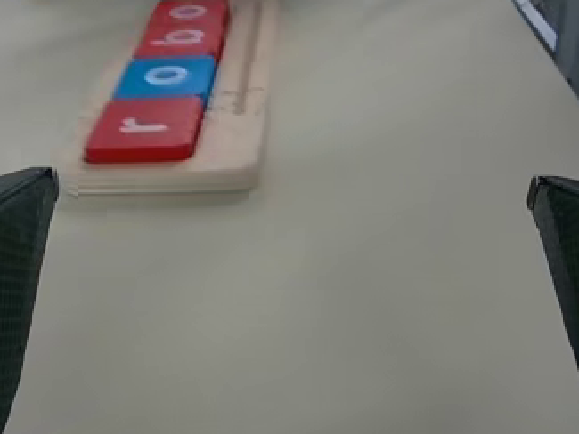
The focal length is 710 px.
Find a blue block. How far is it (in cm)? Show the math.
Location: (148, 77)
Opposite edges: (124, 76), (213, 80)
Apparent size = √((213 − 124)² + (80 − 76)²) = 89 px
Real size ≈ 3.0 cm
Distance = focal length × real size / apparent size = 710 × 3.0 / 89 = 23.9 cm
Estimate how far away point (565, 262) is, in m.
0.093
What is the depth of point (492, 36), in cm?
26.4
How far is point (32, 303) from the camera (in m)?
0.095
